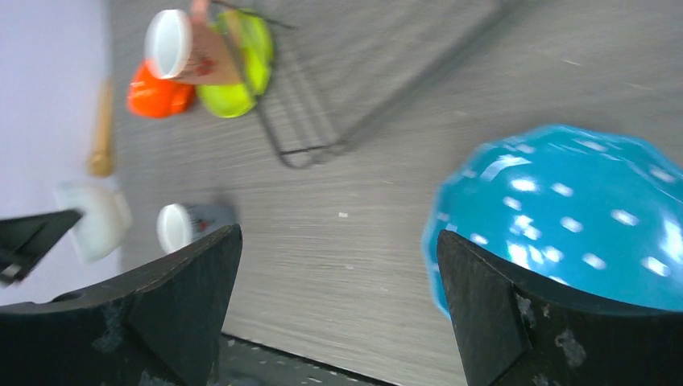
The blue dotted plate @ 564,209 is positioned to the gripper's right.
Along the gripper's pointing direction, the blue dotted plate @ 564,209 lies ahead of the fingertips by 0.076 meters.
